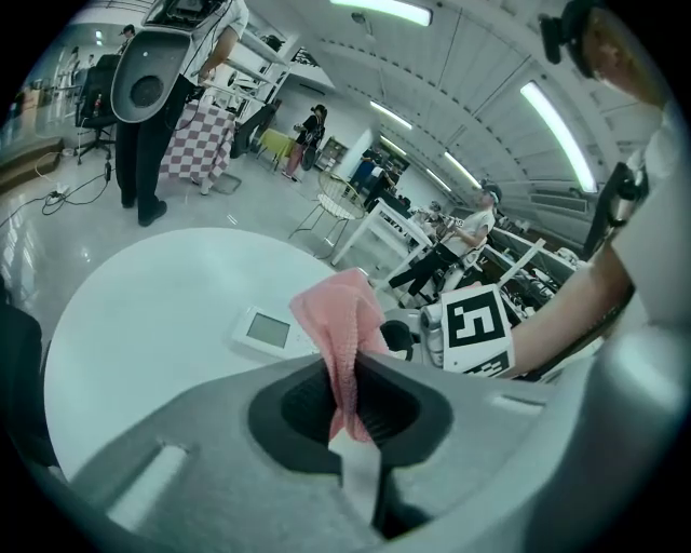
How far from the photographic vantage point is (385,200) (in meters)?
1.28

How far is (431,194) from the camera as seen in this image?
412.9 cm

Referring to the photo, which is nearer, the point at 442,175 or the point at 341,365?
the point at 341,365

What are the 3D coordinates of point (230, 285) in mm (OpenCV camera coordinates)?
(-163, 22, 203)

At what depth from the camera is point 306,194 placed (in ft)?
8.83

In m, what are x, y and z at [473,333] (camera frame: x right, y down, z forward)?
(0.117, 0.057, 0.121)

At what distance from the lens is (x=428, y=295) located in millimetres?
2308

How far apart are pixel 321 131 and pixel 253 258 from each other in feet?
11.18

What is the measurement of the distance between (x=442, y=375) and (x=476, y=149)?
4.40 metres

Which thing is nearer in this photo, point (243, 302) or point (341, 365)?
point (341, 365)

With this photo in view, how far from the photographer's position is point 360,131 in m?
3.95

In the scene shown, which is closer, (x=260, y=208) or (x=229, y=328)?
(x=229, y=328)

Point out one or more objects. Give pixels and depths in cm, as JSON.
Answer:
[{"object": "pink cloth", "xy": [340, 319], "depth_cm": 9.2}]

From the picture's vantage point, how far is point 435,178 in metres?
4.01

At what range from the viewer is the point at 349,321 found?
0.303 feet

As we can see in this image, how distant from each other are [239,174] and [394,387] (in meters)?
2.75

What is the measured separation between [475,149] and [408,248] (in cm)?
327.6

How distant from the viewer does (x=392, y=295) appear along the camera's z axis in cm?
189.8
